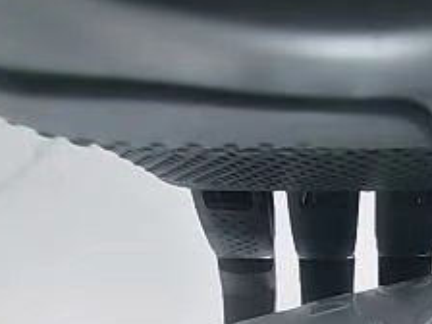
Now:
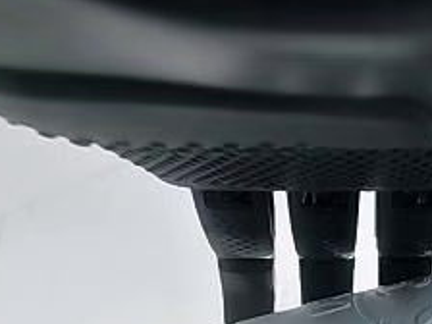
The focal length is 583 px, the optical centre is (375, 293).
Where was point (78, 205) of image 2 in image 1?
hidden
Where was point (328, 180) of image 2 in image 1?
on the gripper
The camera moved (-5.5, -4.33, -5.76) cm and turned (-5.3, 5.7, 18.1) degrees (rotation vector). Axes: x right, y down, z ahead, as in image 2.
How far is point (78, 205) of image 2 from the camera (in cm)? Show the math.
Same point in image 1: hidden, so can't triangulate
Estimated depth ≈ 78.5 cm
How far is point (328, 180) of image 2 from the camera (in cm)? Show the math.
Same point in image 1: it moves with the camera, so can't triangulate
Estimated depth ≈ 8.7 cm
